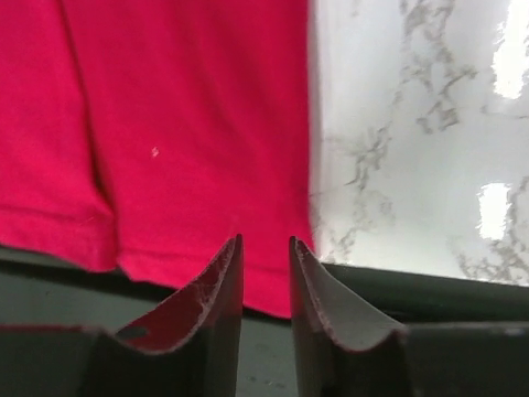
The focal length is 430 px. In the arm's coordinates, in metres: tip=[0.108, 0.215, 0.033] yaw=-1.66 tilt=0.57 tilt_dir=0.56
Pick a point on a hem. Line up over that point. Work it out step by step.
Hem: at (274, 292)
Where the gripper would land: (288, 216)
Error right in the image ≈ -0.005 m
Error up in the image ≈ -0.037 m
Image right, in the arm's axes = (cos(yaw), sin(yaw)) = (cos(-1.66), sin(-1.66)) = (-0.089, -0.996)
Image up, in the arm's axes = (-sin(yaw), cos(yaw)) = (0.996, -0.089)
Move = error right · image right + error up · image up = -0.005 · (-0.089, -0.996) + (-0.037) · (0.996, -0.089) = (-0.036, 0.008) m
Goal = tip + move = (0.108, 0.215) + (-0.036, 0.008) = (0.072, 0.223) m
Length of the move = √((-0.036)² + 0.008²) = 0.037 m
Lined up already (within 0.02 m)? 0.037 ≥ 0.02, so no
